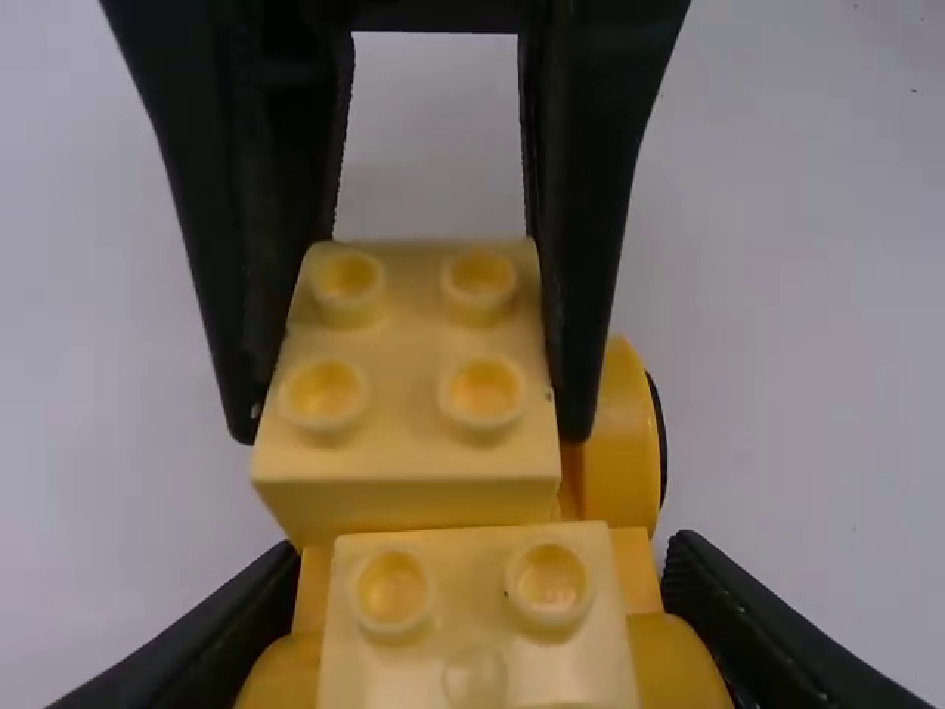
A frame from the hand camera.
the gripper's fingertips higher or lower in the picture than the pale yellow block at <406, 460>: Lower
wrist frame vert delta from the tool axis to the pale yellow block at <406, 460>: Up 3 cm
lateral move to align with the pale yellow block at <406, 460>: Left 1 cm
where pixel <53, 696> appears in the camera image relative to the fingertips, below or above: Below
